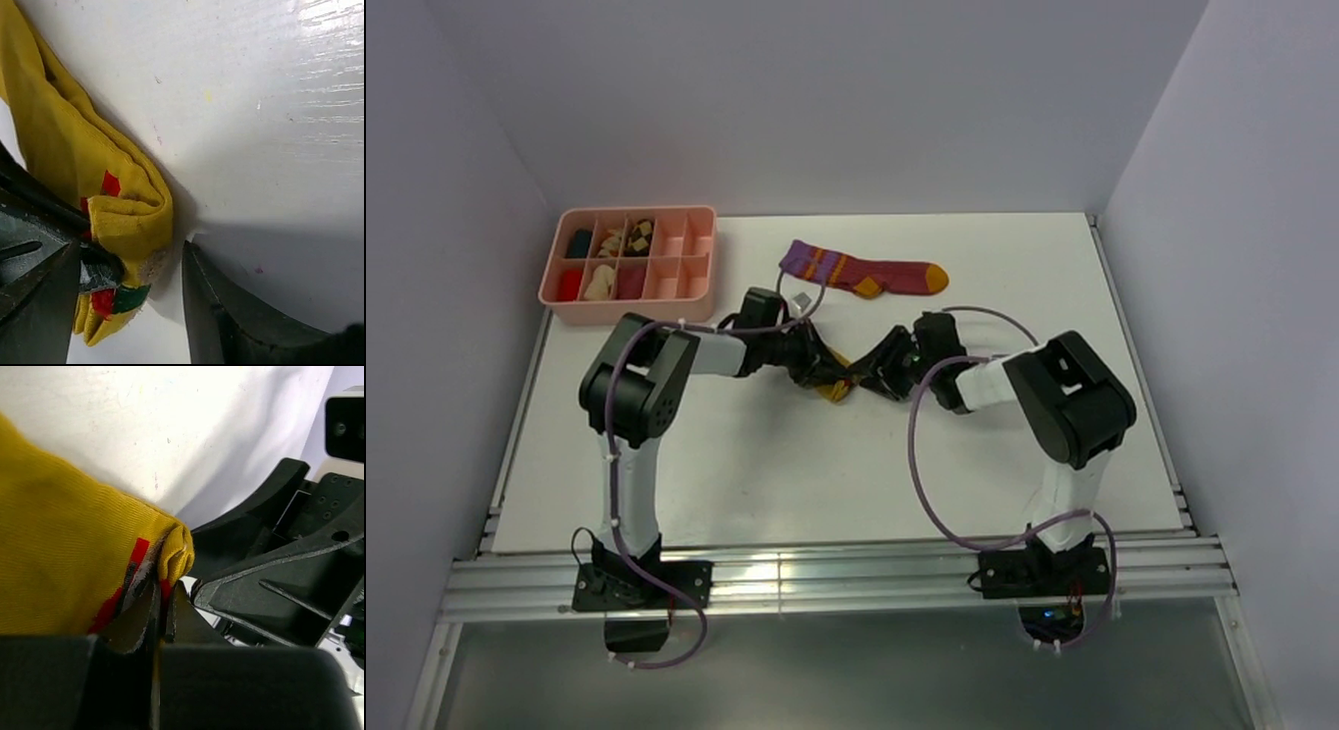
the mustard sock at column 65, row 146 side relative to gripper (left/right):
Left
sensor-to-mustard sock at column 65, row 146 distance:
0.179 m
